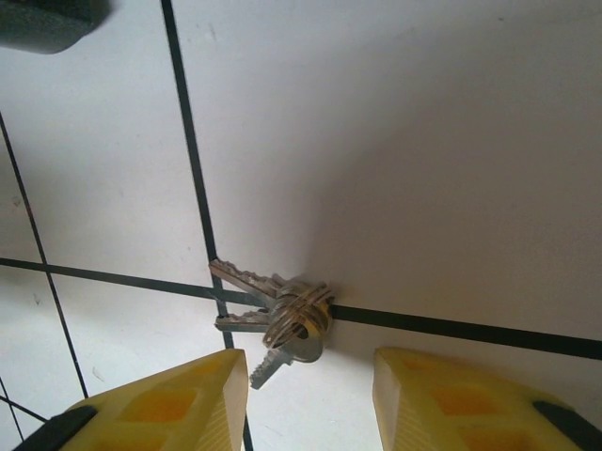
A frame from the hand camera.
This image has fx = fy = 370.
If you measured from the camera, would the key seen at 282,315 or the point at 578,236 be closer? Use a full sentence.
In the depth comparison of the key seen at 282,315 and the point at 578,236, the closer one is the point at 578,236.
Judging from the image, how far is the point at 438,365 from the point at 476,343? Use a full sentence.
The vector from the point at 438,365 to the point at 476,343 has a length of 0.009 m.
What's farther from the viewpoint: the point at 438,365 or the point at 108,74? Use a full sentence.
Of the point at 438,365 and the point at 108,74, the one with the larger depth is the point at 108,74.
